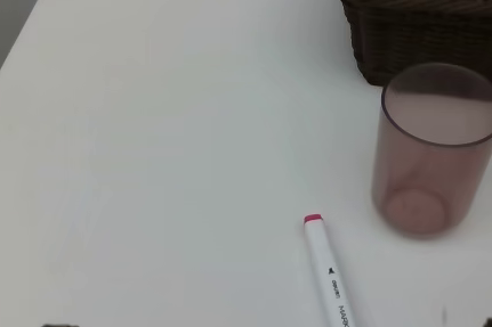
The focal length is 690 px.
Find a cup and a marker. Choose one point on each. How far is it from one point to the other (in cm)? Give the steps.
Cup: at (438, 148), depth ≈ 34.0 cm
Marker: at (344, 319), depth ≈ 36.1 cm
Gap across the image ≈ 9.8 cm
Depth gap = 36.1 - 34.0 = 2.1 cm
Straight-line distance = √(gap across the image² + depth gap²) = √(9.8² + 2.1²) = 10.0 cm
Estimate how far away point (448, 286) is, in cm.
38.5
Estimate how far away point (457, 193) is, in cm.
37.0
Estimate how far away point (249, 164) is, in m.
0.447
